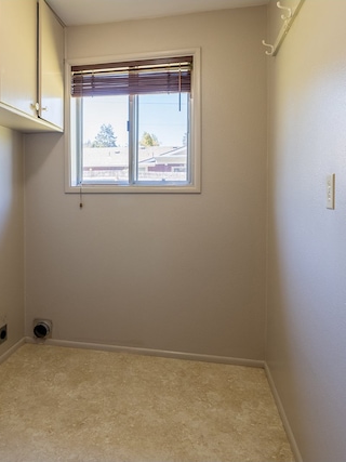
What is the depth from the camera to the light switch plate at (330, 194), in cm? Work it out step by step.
Edge pixels: (331, 173), (330, 209)
Actual span across the view ≈ 12.3 cm
Span in pixels = sqrt((331 - 330)^2 + (209 - 173)^2) = 36 px
Focal length ≈ 330 px
Distance = focal length * actual span / span in pixels = 330 * 12.3 / 36 = 112.8 cm
